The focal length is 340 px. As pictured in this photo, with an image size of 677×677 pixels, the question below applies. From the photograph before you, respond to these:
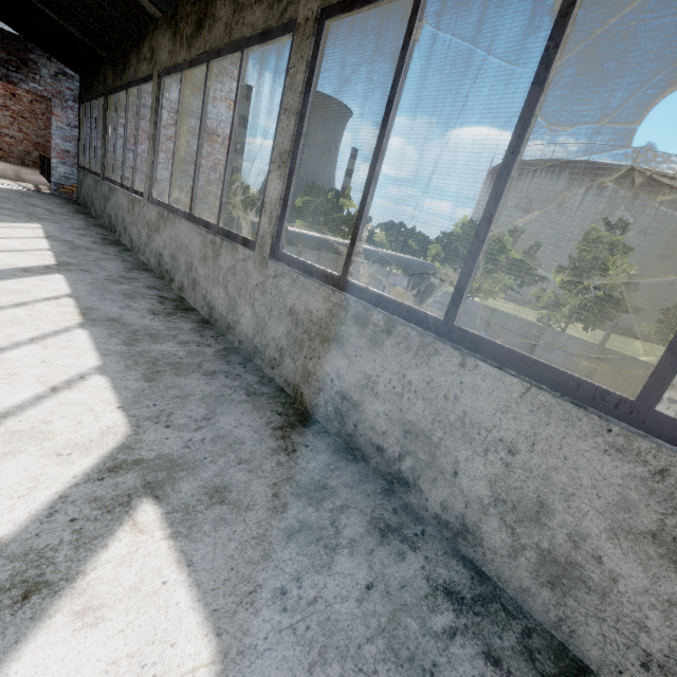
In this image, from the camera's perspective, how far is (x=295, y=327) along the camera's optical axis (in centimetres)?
228

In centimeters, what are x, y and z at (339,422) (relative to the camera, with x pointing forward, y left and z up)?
(200, 0, -50)

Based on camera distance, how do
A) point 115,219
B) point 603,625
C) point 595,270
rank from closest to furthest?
point 603,625
point 115,219
point 595,270

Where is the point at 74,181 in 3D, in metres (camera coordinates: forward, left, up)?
(8.96, 6.99, 4.16)

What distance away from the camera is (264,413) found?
2.06 metres

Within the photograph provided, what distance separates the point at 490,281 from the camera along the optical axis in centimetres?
2392

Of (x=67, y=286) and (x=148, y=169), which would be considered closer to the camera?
(x=67, y=286)

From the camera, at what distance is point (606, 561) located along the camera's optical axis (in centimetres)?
111

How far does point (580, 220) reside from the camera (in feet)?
228

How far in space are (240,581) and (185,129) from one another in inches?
479

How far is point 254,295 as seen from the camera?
2654mm

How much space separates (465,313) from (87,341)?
22161 millimetres

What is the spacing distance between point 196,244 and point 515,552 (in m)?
3.50

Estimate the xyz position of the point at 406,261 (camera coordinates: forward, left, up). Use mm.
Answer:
(16047, -3234, 3636)

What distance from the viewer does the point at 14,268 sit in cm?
323

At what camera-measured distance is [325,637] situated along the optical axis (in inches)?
40.5

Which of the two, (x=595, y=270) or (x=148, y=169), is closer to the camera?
(x=148, y=169)

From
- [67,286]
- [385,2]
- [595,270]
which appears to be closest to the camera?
[385,2]

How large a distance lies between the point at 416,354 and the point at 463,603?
97cm

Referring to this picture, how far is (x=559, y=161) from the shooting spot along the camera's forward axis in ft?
234

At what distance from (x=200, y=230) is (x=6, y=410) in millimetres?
2302

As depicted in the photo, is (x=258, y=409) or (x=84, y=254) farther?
(x=84, y=254)

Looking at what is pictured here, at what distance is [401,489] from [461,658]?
2.22 ft
